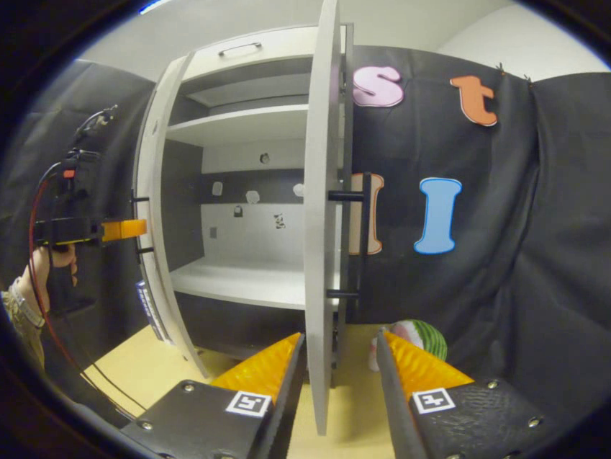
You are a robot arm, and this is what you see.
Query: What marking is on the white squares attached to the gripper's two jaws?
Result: Black-and-white square tag patterns
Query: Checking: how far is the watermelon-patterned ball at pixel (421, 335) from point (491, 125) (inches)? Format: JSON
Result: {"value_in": 29.5}
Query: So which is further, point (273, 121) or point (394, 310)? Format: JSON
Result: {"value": "point (394, 310)"}
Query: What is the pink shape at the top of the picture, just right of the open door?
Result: A letter S
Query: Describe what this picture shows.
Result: A gripper with two orange fingertips faces a small white and grey cabinet with an open door, standing on a pale tabletop in front of black cloth decorated with colourful letters, while a hand and another device are visible on the left.
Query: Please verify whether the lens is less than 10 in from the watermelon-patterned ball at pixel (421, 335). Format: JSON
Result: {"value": false}
